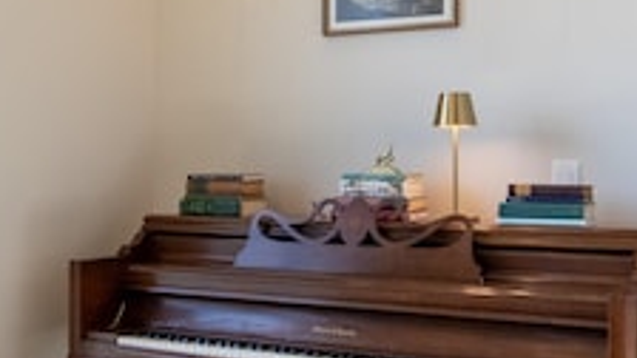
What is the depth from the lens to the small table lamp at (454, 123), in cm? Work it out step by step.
Edge pixels: (437, 98), (459, 212)
Physical size across the line of sight ~ 33.0 cm
Size in pixels = sqrt((459 - 437)**2 + (212 - 98)**2) = 116 px
Focal length ~ 890 px
Distance from the camera = focal length * physical size / size in pixels = 890 * 33.0 / 116 = 253.2 cm
